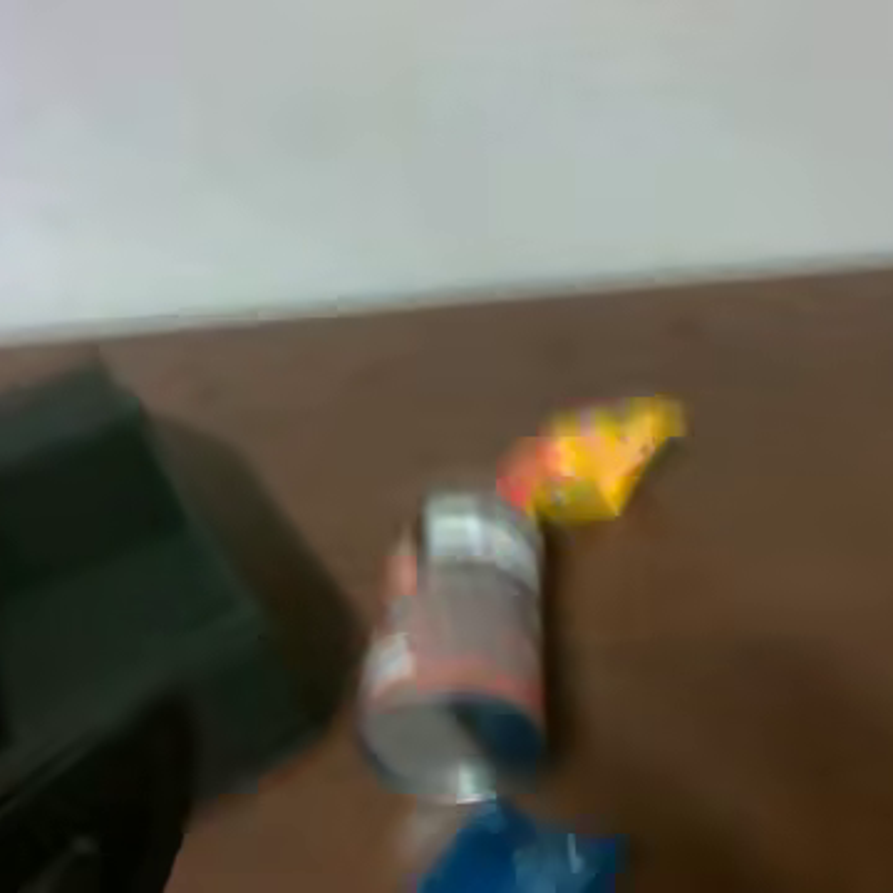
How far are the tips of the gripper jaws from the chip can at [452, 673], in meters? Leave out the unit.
0.177
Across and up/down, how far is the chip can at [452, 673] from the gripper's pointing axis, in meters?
left: 0.039 and down: 0.107
